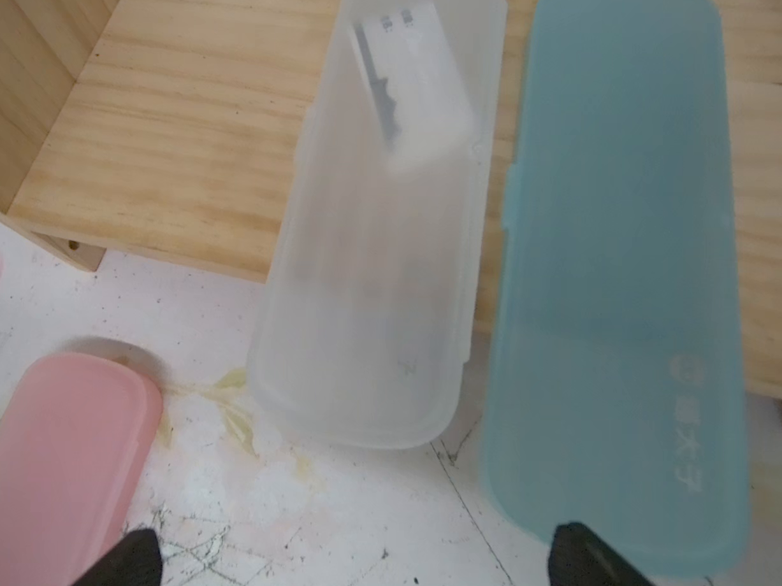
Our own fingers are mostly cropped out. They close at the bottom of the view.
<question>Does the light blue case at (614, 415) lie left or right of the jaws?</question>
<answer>Right.</answer>
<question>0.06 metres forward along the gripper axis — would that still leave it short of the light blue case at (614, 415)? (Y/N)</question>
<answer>N.</answer>
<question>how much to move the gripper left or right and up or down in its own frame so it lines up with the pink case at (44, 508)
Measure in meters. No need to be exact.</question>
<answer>Left by 0.15 metres; down by 0.08 metres.</answer>
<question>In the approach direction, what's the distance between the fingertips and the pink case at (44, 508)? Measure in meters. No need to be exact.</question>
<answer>Roughly 0.08 metres.</answer>
